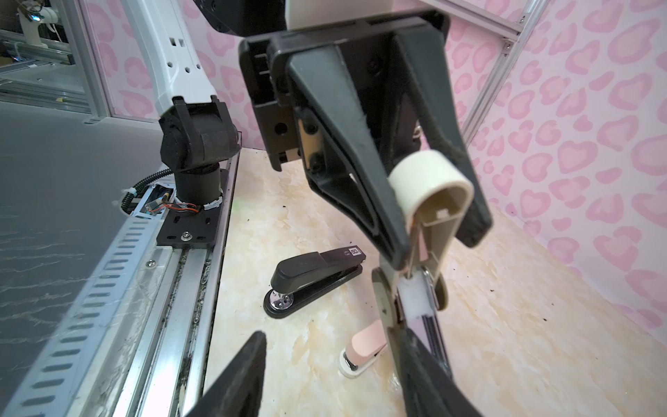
To touch the small cream stapler located at (429, 181), the robot must shift its gripper 29 millimeters right, 64 millimeters up and 0 millimeters forward.
Measured sideways from the fingers, the position of the small pink stapler located at (363, 348) is 34 millimeters right.
The gap from the gripper tips to the black stapler located at (313, 278) is around 187 millimeters.
Measured from the camera, the small pink stapler located at (363, 348) is 231 millimeters away.
In the gripper frame, the small pink stapler located at (363, 348)'s up/down displacement from the approach line is 131 millimeters down.
